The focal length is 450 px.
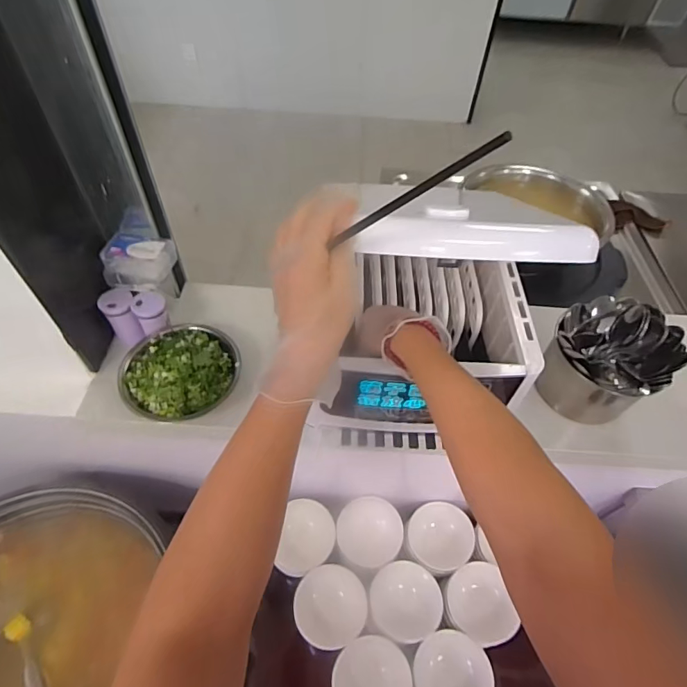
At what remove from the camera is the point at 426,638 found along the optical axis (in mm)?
721

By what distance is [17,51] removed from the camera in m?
0.47

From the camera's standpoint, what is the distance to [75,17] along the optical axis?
453 mm

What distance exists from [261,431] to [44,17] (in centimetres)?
47.4

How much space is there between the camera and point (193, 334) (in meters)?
0.66

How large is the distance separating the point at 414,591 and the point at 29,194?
0.82 m

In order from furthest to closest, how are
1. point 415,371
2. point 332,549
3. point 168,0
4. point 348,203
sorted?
point 168,0 → point 332,549 → point 415,371 → point 348,203

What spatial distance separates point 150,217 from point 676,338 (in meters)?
0.74

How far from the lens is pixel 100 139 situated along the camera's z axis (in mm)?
547

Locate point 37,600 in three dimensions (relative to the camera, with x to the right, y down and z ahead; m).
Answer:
(-0.464, 0.391, 0.674)

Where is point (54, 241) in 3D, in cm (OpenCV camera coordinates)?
(-39.5, -13.9, 61.5)

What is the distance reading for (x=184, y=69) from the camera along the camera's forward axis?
2.45m

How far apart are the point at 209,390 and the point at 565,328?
0.49 metres

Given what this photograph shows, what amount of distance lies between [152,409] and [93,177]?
31.2 cm

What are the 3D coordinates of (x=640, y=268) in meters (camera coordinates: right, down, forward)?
(0.703, -0.176, 1.071)

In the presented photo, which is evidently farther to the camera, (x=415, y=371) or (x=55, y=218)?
(x=55, y=218)

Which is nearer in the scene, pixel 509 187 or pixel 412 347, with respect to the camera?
pixel 412 347

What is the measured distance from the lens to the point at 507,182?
1.04 m

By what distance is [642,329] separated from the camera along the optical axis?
1.999 feet

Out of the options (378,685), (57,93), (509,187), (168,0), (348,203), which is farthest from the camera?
(168,0)

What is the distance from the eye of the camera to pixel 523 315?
51.3cm

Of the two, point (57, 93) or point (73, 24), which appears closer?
point (73, 24)

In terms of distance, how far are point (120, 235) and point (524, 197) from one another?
86.4cm
